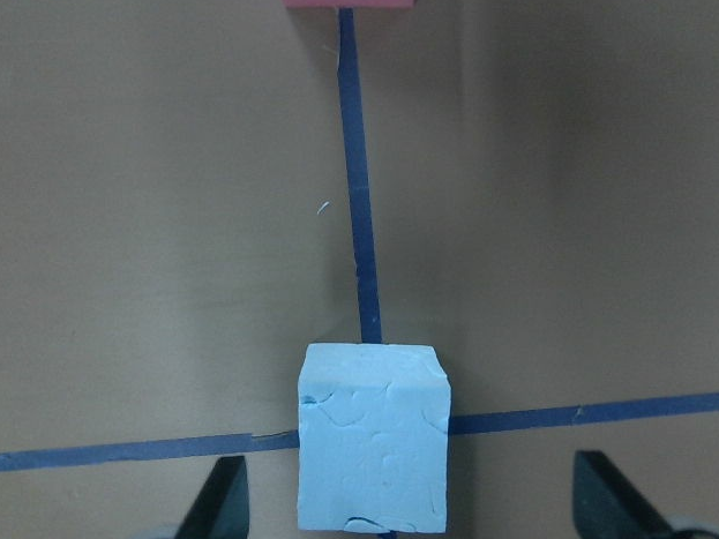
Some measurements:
Q1. In this photo, does point [668, 368] lie less than 20 centimetres from the point the shot was taken from?
A1. no

Q2. Point [668, 154] to point [271, 515], how far? A rough figure will do. Write numbers in words.
A2. twenty-six centimetres

Q3. Estimate depth: point [668, 154]. A rough figure will do. Write numbers in words.
A3. twenty-five centimetres

Q4. Estimate depth: point [64, 522]. A rough figure will do. Write numbers in words.
A4. twenty-seven centimetres

Q5. Compute the depth of point [578, 423] in camera coordinates. A rough figure will do. Write numbers in words.
A5. twenty-seven centimetres

Q6. dist point [578, 423] to point [64, 522]? A rough figure will do. Write numbers in words.
A6. twenty-seven centimetres

Q7. How far does point [202, 224] lie from the point of view of this shot? A rough figure will do. Write numbers in words.
A7. twenty-five centimetres

